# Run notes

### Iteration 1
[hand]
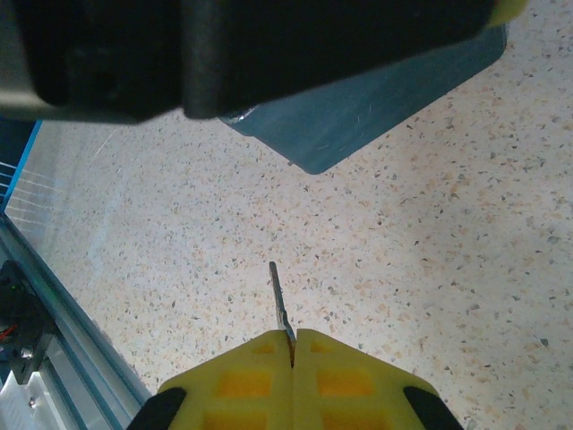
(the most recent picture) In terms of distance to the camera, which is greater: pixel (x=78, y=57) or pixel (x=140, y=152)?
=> pixel (x=140, y=152)
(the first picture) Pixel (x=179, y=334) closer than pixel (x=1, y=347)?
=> yes

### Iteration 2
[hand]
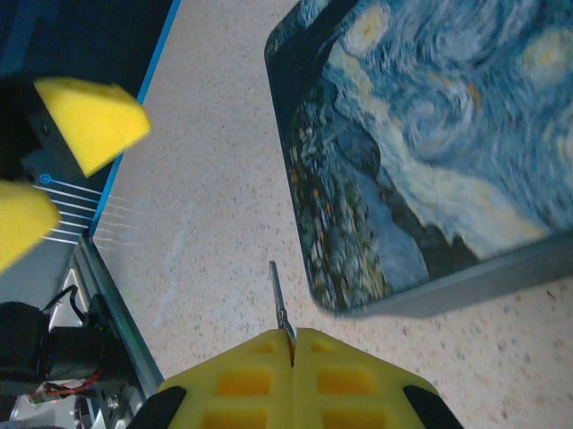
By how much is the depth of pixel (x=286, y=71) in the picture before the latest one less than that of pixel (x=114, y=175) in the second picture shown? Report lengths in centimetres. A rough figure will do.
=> 63 centimeters
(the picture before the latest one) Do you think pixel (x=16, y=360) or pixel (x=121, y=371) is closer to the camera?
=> pixel (x=121, y=371)

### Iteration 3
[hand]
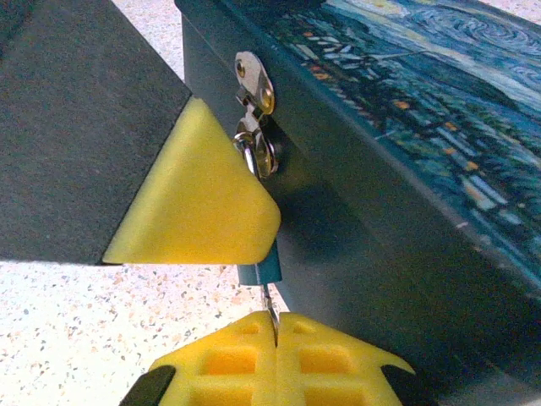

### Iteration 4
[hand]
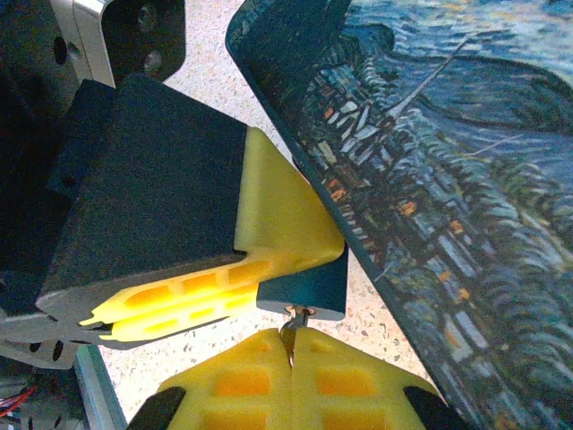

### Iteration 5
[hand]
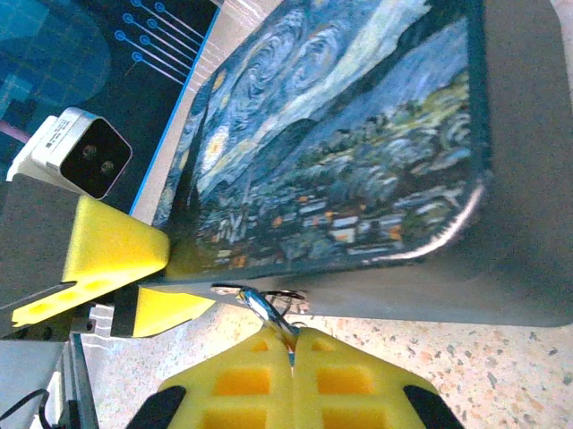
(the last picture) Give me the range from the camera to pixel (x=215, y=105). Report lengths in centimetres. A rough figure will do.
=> ~18 centimeters
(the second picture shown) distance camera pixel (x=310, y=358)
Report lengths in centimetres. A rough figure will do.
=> ~7 centimeters
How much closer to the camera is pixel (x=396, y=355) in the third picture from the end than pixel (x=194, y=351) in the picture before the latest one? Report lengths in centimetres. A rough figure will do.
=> 13 centimeters
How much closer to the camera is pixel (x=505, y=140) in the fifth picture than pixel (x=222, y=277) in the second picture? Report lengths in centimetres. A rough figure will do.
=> 26 centimeters
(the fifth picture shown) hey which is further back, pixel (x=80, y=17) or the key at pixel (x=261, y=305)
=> pixel (x=80, y=17)
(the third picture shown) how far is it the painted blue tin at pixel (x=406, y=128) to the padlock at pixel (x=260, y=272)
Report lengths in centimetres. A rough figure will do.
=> ~5 centimeters
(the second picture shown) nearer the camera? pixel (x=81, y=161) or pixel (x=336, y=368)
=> pixel (x=336, y=368)
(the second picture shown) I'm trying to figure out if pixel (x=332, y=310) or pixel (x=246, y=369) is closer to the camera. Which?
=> pixel (x=246, y=369)
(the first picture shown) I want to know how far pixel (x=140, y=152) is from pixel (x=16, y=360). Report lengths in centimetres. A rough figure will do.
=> ~27 centimeters
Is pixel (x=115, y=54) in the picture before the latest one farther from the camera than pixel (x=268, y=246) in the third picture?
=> yes
